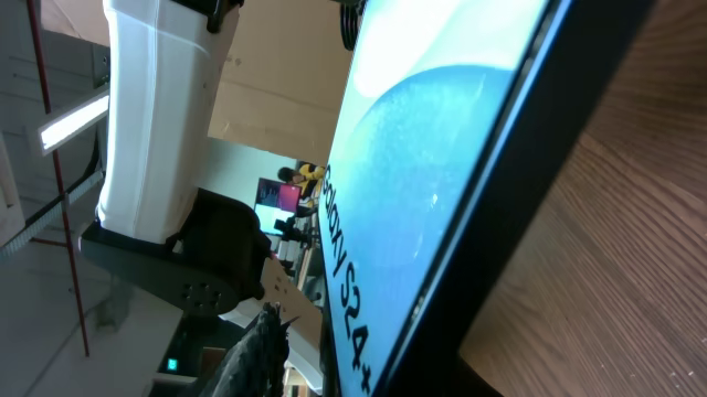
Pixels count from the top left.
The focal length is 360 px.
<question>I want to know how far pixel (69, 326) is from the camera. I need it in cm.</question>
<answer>407.9 cm</answer>
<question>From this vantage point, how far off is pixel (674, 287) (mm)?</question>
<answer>237 mm</answer>
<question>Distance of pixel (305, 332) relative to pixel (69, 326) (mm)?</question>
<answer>5071 mm</answer>
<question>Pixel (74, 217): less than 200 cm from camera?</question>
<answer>no</answer>
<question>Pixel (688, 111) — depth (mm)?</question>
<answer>254 mm</answer>
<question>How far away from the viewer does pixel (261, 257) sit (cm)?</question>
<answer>34.4 cm</answer>
